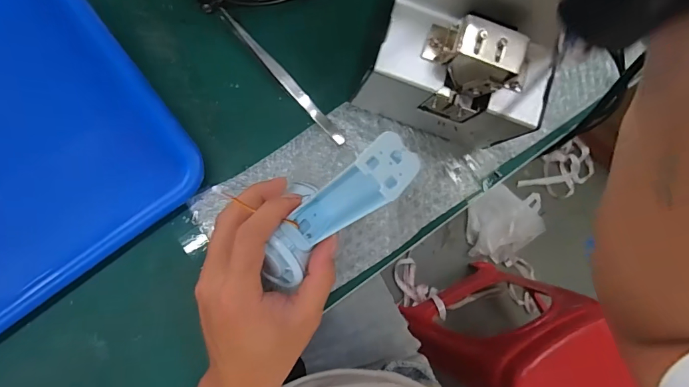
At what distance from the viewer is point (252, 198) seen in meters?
0.263

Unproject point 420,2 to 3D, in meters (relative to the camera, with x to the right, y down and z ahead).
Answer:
(0.050, -0.127, 0.280)

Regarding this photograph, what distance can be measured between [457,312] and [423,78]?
1.036m

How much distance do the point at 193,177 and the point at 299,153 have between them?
0.290ft

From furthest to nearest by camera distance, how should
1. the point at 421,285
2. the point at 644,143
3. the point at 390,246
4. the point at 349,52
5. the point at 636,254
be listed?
the point at 421,285
the point at 349,52
the point at 390,246
the point at 636,254
the point at 644,143

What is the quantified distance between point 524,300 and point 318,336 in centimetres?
85.3

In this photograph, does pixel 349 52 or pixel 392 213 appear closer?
pixel 392 213

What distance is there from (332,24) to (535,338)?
0.584m

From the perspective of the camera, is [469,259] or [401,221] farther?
[469,259]

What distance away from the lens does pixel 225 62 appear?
334 millimetres

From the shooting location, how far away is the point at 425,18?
281mm

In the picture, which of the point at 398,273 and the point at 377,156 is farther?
the point at 398,273

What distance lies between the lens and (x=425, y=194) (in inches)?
13.87

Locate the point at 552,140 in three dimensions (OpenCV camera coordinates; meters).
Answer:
(0.185, -0.046, 0.385)

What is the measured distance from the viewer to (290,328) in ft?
0.841

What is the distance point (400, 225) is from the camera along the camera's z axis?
1.108 ft

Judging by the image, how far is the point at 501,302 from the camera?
115.6 cm

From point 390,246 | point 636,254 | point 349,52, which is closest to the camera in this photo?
point 636,254

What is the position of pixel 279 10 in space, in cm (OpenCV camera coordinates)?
(-5.6, -15.5, 34.5)

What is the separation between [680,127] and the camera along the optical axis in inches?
6.87

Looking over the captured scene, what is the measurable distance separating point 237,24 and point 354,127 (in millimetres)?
126

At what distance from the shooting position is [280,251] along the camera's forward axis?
0.256 metres

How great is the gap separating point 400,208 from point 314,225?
0.311 feet
